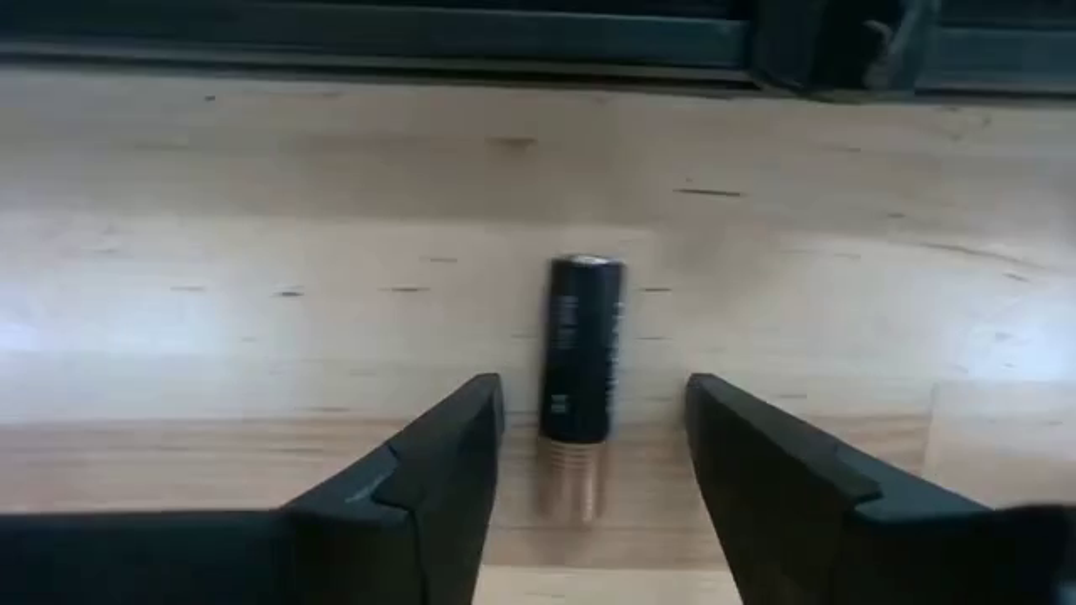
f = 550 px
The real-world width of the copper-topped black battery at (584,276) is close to 0.013 meters.
